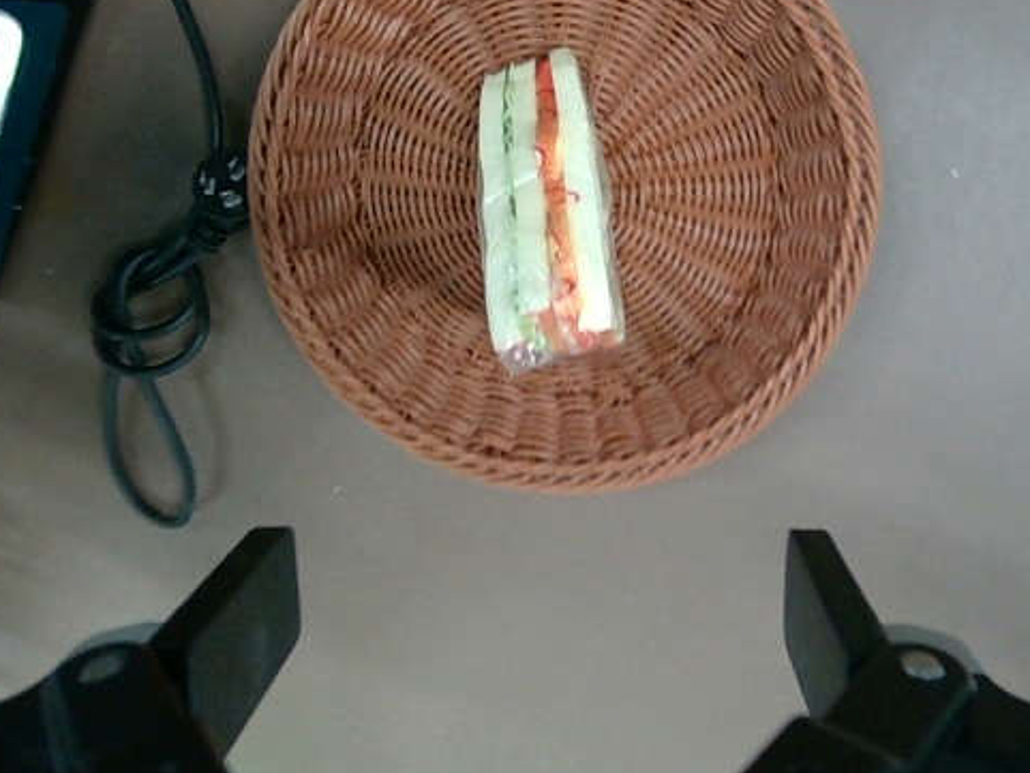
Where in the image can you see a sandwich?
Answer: (x=547, y=210)
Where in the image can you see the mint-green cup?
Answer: There isn't a mint-green cup in this view.
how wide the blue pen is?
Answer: The camera can't see the blue pen from here.
